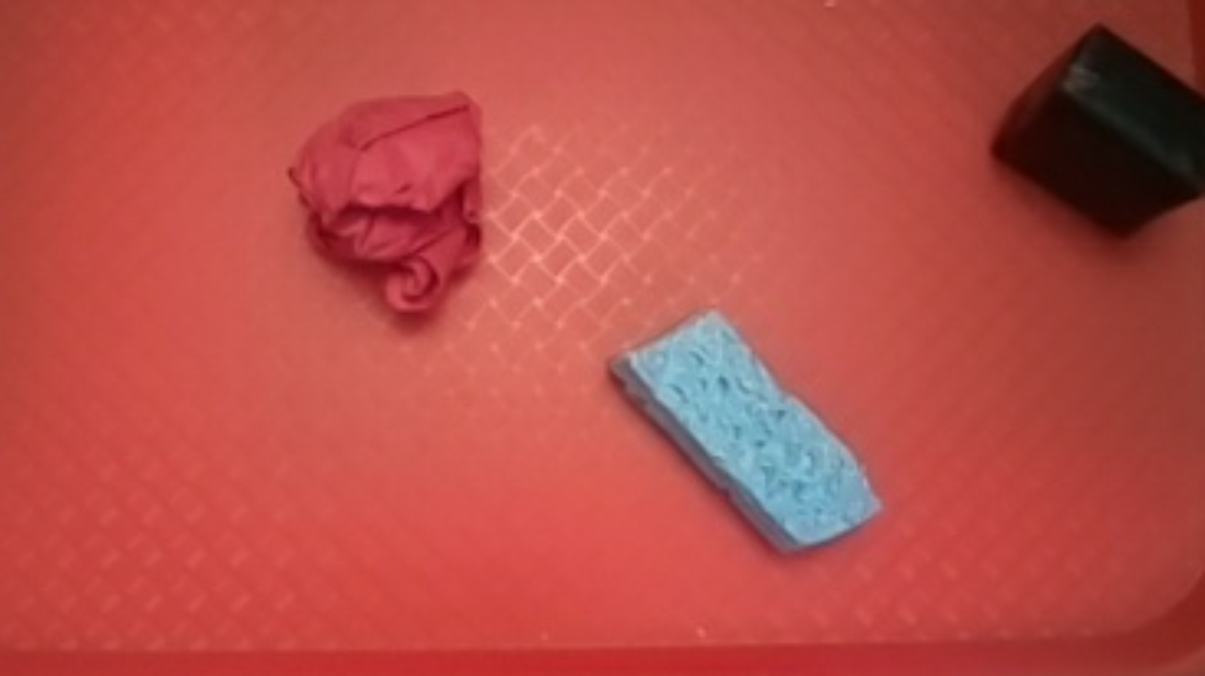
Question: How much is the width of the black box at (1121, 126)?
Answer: 1.9 inches.

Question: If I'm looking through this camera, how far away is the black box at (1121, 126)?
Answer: 10.0 inches.

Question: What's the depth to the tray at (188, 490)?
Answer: 11.1 inches.

